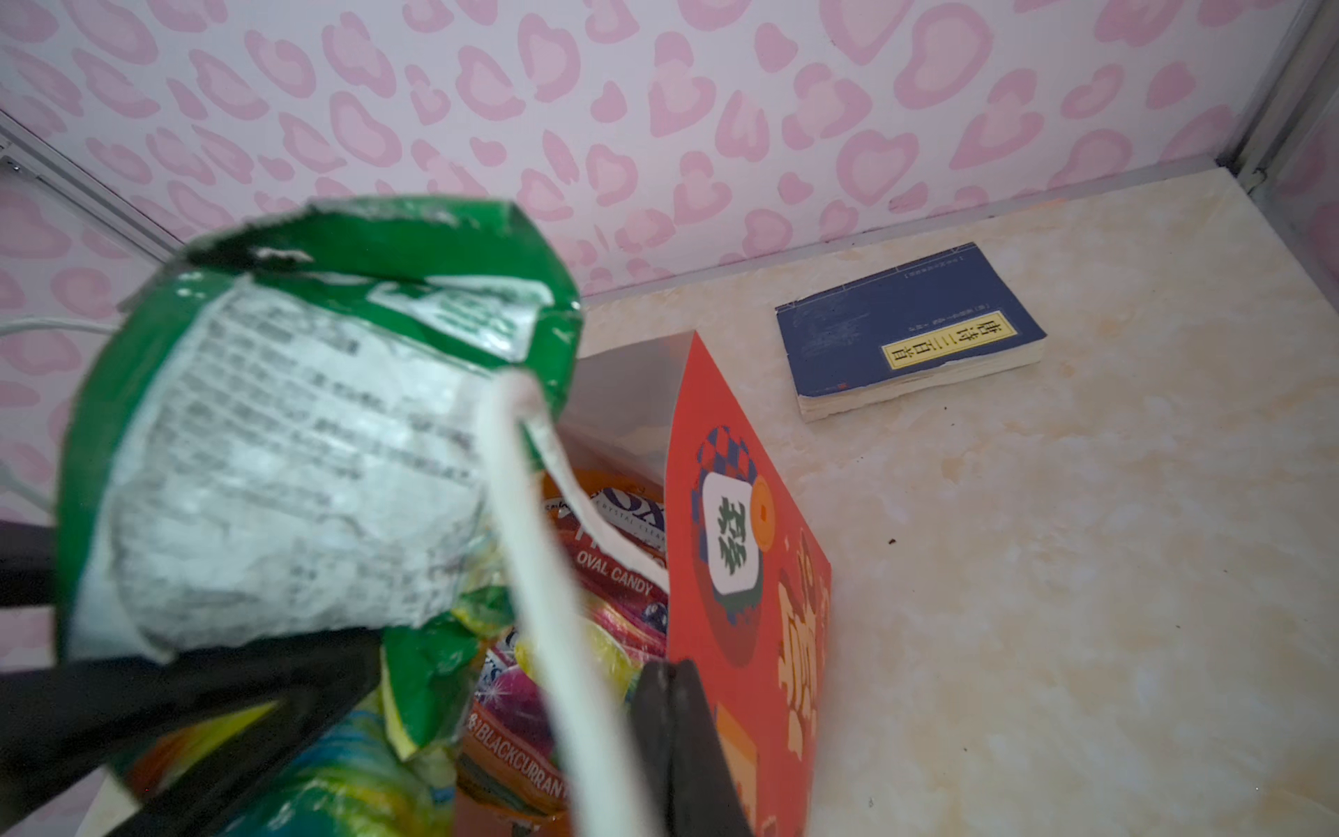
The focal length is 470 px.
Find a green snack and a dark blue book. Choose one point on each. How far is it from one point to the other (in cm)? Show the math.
Green snack: pixel (272, 498), depth ~ 7.4 cm
Dark blue book: pixel (927, 323), depth ~ 40.1 cm
Difference in the image plane ~ 30.1 cm
Depth difference = 40.1 - 7.4 = 32.7 cm
Straight-line distance = sqrt(difference in the image plane**2 + depth difference**2) = sqrt(30.1**2 + 32.7**2) = 44.4 cm
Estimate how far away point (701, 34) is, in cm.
39.4
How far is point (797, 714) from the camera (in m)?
0.20
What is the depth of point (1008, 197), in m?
0.47
